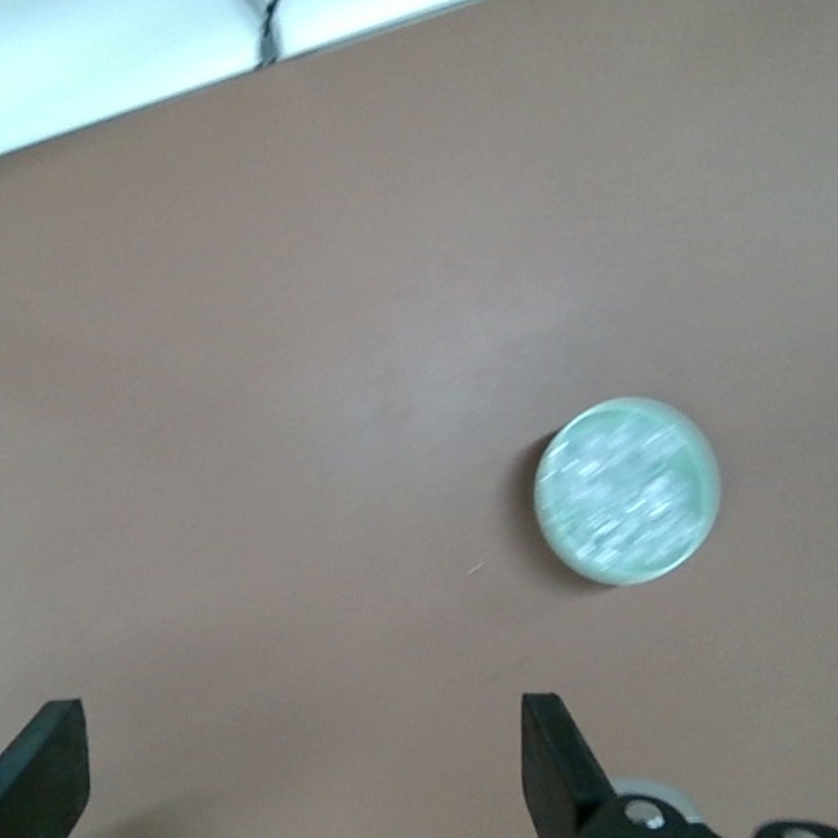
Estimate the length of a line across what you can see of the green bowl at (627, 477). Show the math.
Physical size: about 13.5 cm
Edge pixels: (564, 428), (690, 554)
Size in the image = sqrt((690 - 564)^2 + (554 - 428)^2) = 178 px
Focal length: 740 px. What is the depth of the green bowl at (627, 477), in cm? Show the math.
Distance = focal length * physical size / size in the image = 740 * 13.5 / 178 = 56.1 cm
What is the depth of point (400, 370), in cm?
60.0
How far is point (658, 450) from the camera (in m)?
0.57
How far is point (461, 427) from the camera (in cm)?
60.0
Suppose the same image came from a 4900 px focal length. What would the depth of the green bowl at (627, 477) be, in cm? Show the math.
Distance = focal length * physical size / size in the image = 4900 * 13.5 / 178 = 371.6 cm
